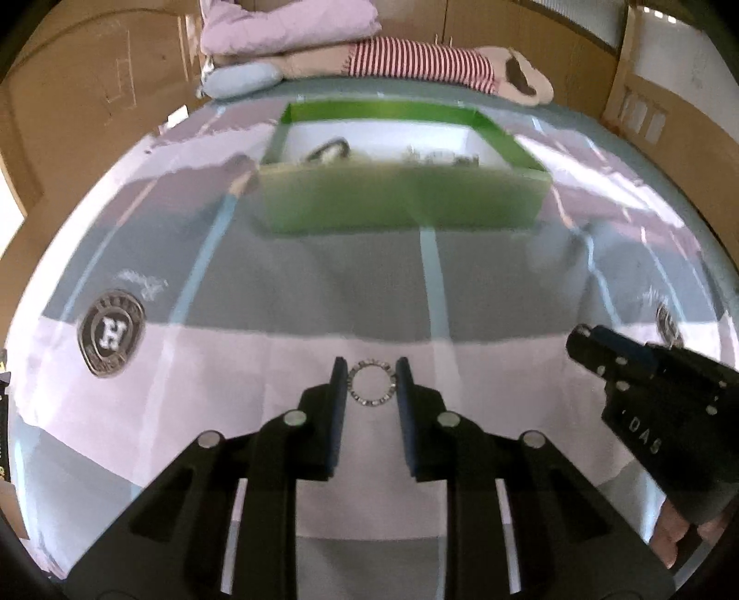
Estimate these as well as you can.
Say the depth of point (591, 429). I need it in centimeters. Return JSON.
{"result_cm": 14.8}
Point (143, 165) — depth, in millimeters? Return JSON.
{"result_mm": 372}
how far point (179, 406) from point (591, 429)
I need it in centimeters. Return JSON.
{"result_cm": 29.9}
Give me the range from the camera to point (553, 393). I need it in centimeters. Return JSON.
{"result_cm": 16.8}
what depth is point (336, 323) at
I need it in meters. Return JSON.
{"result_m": 0.198}
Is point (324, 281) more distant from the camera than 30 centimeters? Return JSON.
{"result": false}
